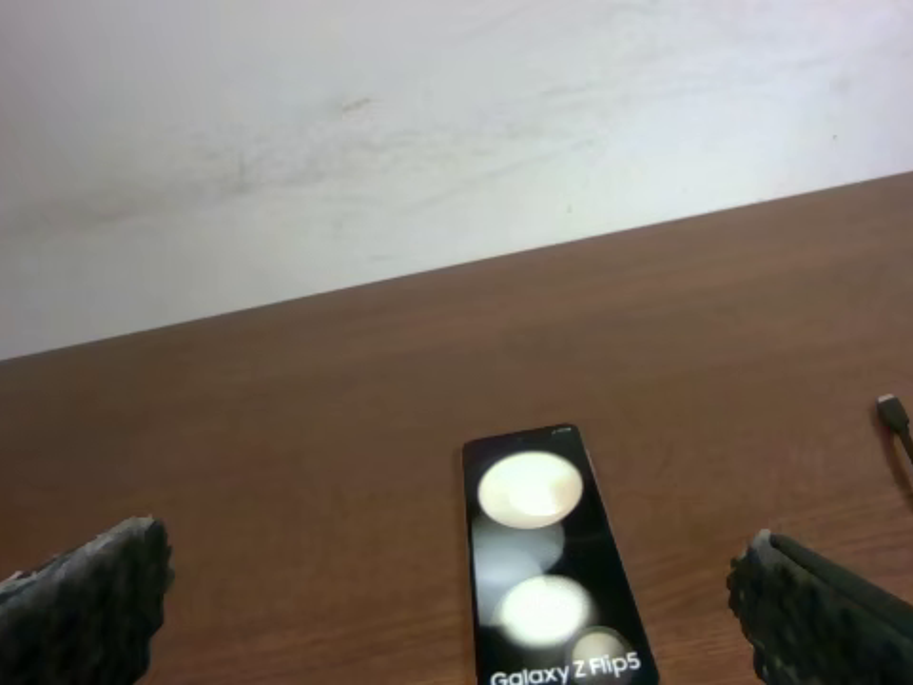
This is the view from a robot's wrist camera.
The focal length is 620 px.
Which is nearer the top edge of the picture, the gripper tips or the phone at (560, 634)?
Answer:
the gripper tips
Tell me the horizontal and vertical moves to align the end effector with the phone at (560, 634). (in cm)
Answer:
4 centimetres to the right and 15 centimetres down
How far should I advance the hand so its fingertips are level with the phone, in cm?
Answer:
11 centimetres
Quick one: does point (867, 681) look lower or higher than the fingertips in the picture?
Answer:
lower
